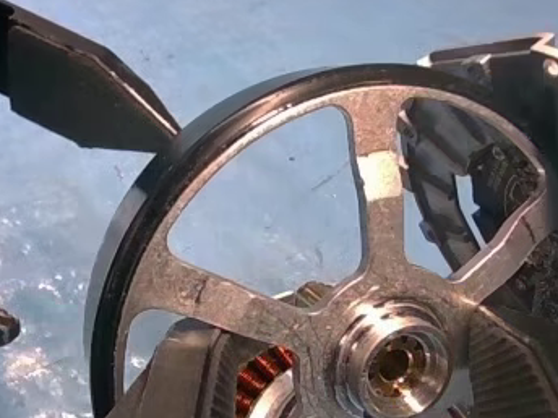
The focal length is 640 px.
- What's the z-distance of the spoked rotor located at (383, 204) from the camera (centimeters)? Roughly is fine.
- That's 9 cm.
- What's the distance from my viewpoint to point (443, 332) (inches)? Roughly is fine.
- Around 4 in.
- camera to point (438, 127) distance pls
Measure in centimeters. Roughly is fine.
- The depth is 11 cm.
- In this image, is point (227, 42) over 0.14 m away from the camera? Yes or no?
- yes
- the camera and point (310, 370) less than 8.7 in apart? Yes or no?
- yes
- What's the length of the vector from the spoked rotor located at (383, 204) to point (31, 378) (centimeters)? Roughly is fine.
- They're about 14 cm apart.
